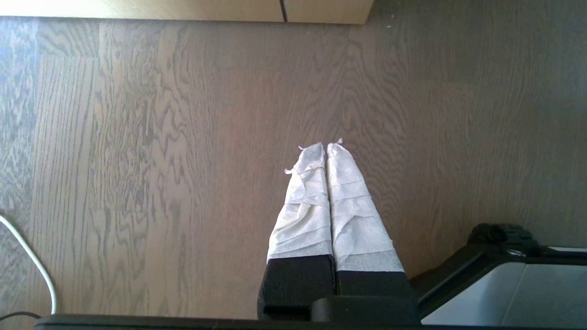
From the camera, how far is the spot at pixel <435, 121>? Use inches.
23.1
which is nearer, the spot at pixel <420, 19> or the spot at pixel <473, 250>
spot at pixel <473, 250>
Please tell me the depth of the spot at pixel <109, 104> as seen from the camera. Use inches.
24.1
Give the depth of the spot at pixel <8, 201> relative to the camera. Use inches.
24.9
Find the real distance, not the image one, between the spot at pixel <31, 167> and the spot at pixel <109, 104>. Use inches.
8.7
Kindly provide the distance between the spot at pixel <435, 121> and the spot at pixel <8, 201>. Use inches.
35.7
Check: the spot at pixel <31, 167> nearer than 20 in to camera? (Y/N)
N.
